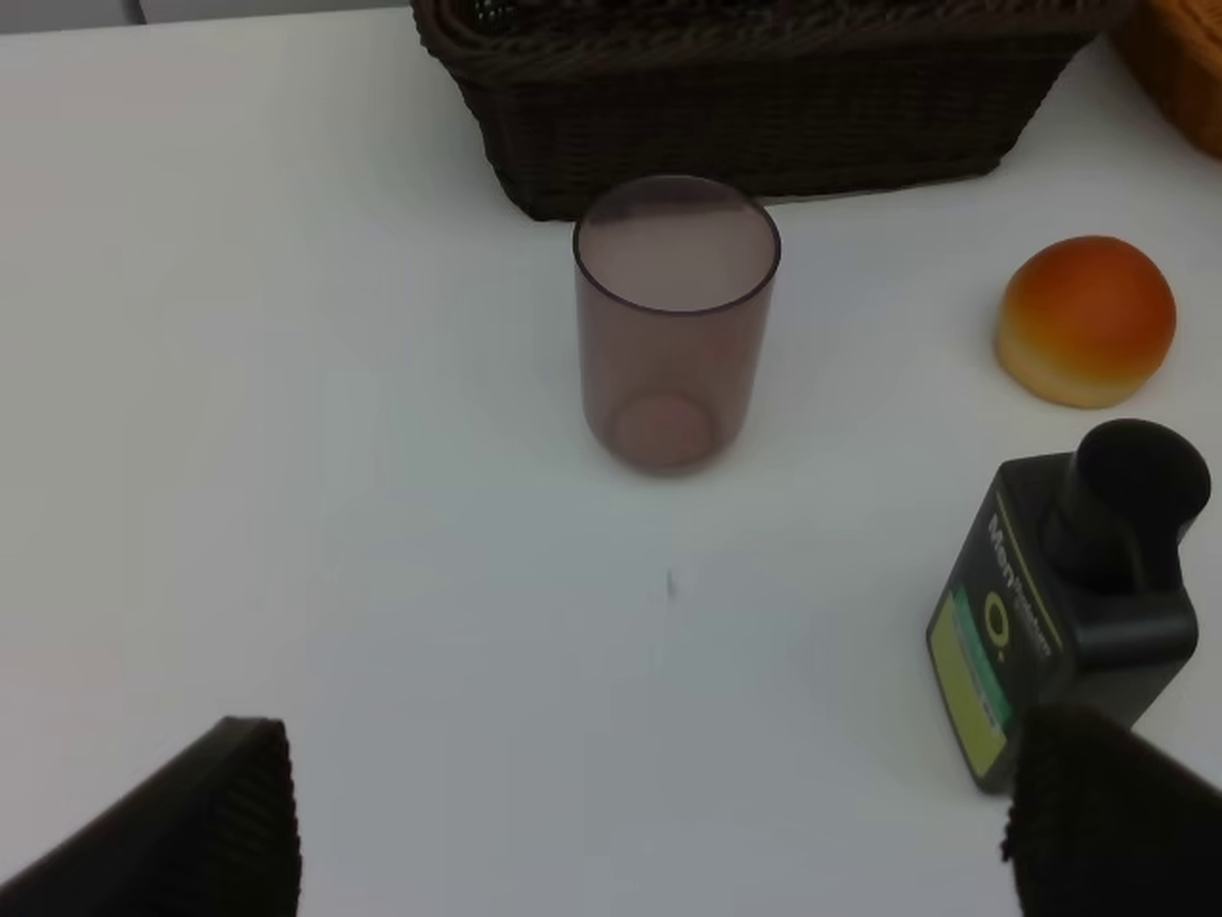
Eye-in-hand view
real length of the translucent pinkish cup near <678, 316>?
The true length of the translucent pinkish cup near <678, 316>, not its pixel size, is 10.6 cm.
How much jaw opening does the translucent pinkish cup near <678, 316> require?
The physical width of the translucent pinkish cup near <678, 316> comes out to 6.1 cm.
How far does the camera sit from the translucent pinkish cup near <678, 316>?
In camera coordinates, the translucent pinkish cup near <678, 316> has a depth of 35.3 cm.
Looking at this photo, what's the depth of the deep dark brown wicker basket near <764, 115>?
The estimated depth of the deep dark brown wicker basket near <764, 115> from the camera is 47.9 cm.
